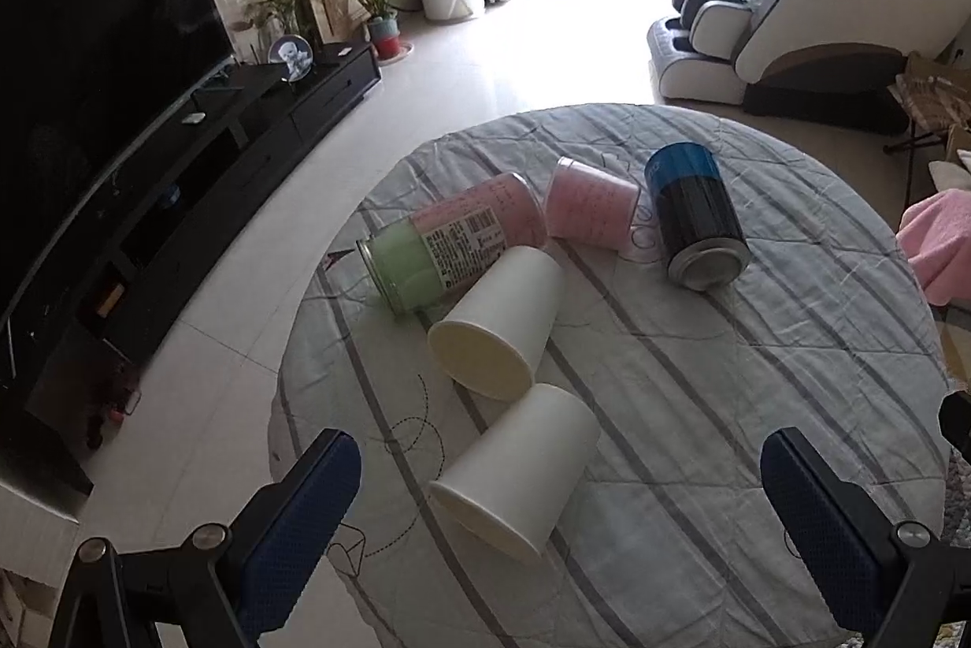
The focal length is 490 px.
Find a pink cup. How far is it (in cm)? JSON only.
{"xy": [586, 202], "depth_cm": 35.7}
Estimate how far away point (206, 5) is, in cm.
109.9
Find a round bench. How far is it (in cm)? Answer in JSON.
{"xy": [725, 403], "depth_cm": 30.7}
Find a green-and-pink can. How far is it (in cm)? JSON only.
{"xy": [450, 247], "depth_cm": 32.7}
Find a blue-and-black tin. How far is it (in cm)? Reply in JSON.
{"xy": [694, 217], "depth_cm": 33.5}
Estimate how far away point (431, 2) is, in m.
2.287
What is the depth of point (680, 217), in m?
0.341
